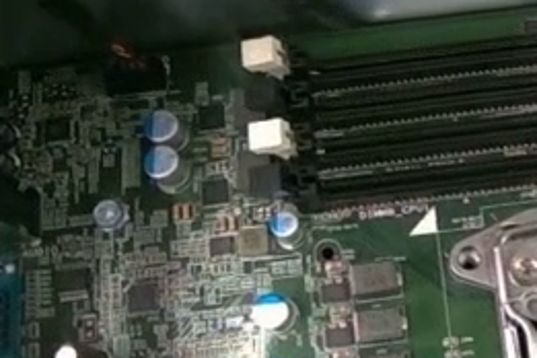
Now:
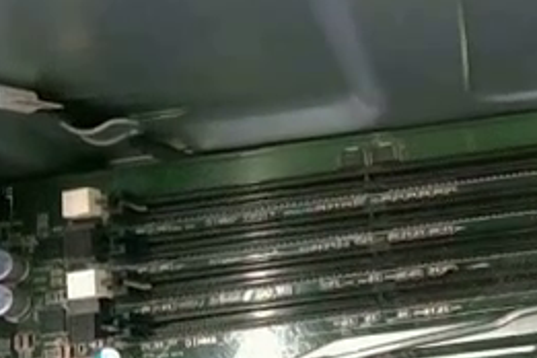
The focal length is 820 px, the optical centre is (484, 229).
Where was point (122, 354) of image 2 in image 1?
[297, 221]
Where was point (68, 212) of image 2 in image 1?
[249, 62]
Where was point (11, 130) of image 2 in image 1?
out of view
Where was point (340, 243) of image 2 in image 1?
[529, 110]
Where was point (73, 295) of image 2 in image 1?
[256, 146]
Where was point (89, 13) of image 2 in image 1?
out of view
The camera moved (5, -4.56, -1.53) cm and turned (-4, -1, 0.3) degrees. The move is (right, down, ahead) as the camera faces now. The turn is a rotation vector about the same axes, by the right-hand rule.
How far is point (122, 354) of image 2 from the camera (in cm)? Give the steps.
Same point in image 1: (297, 221)
Lens distortion: small
Corrected for the turn = (297, 221) rotated by (4, 1, -0.3) degrees = (311, 165)
Parallax in x = 311 − 122 = 189 px
Pixels from centre = 311 − 484 = -173 px
Depth = (focal length × move right − pixels from centre × move ahead) ÷ parallax = (820 × 5 − (-173) × (-1.53)) ÷ 189 = (4100 − 264.69) ÷ 189 = 3835.31 ÷ 189 = 20.3 cm
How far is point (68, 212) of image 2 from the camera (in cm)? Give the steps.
Same point in image 1: (249, 62)
Lens distortion: small
Corrected for the turn = (249, 62) rotated by (4, 1, -0.3) degrees = (260, 4)
Parallax in y = 4 − 212 = -208 px
Pixels from centre = 4 − 229 = -225 px
Depth = (focal length × move down − pixels from centre × move ahead) ÷ parallax = (820 × (-4.56) − (-225) × (-1.53)) ÷ (-208) = (-3739.2 − 344.25) ÷ (-208) = -4083.45 ÷ (-208) = 19.6 cm
